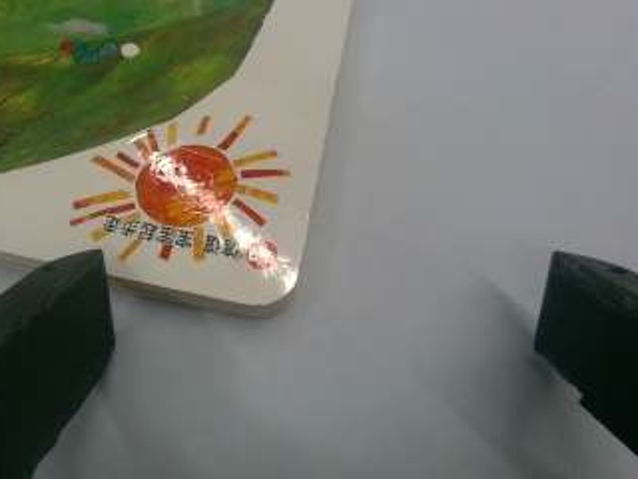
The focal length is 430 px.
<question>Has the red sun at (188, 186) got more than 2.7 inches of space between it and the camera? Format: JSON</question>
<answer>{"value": true}</answer>
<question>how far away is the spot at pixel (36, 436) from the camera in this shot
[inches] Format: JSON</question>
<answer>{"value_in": 2.3}</answer>
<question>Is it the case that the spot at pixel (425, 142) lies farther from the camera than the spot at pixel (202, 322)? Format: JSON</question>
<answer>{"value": true}</answer>
